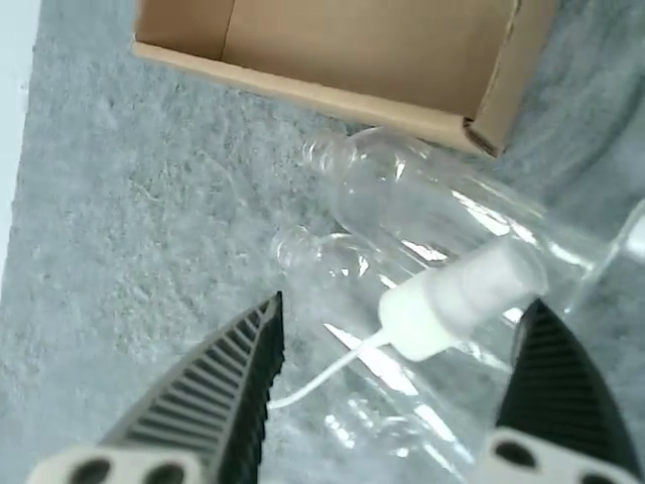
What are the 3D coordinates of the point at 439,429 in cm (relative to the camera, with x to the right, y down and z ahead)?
(4.5, 6.9, 17.3)

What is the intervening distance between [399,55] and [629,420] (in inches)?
5.85

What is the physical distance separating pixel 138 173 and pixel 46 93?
0.398 ft

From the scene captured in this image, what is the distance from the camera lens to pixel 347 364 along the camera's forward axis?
0.193 m

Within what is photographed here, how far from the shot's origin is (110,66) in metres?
0.280

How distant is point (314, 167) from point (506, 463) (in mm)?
150

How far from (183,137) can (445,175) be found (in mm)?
144

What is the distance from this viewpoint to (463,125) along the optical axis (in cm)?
12.7

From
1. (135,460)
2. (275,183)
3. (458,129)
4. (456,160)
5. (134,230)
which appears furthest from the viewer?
(134,230)

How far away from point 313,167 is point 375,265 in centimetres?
5.2

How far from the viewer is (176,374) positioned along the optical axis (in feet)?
0.310

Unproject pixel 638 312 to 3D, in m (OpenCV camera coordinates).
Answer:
(0.098, 0.021, 0.141)

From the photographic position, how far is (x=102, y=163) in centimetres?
28.5

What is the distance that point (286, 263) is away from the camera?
209 millimetres

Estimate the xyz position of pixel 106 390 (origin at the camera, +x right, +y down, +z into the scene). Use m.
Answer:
(-0.135, 0.091, 0.288)

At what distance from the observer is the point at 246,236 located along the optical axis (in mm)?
222

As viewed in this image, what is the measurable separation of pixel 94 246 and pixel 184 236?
0.089m

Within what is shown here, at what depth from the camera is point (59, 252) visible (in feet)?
1.045

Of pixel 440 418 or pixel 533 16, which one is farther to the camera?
pixel 440 418

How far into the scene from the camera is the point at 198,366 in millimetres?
96

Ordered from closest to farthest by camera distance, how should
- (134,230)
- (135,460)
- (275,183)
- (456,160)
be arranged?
(135,460) → (456,160) → (275,183) → (134,230)

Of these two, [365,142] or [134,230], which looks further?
[134,230]
